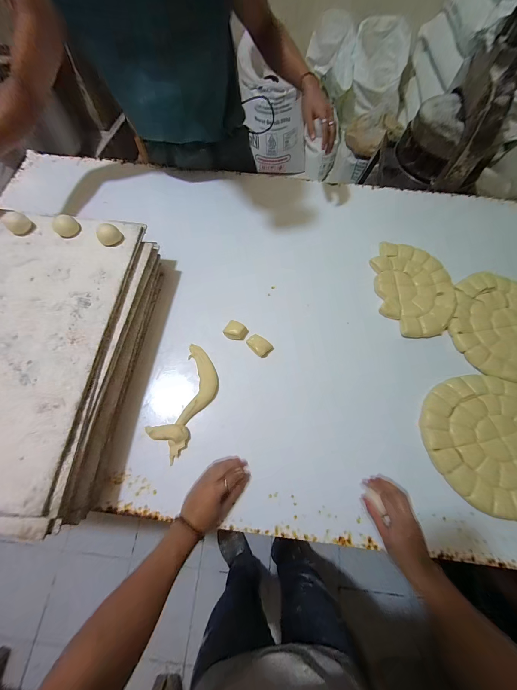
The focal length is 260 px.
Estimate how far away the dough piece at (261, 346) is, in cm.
61.5
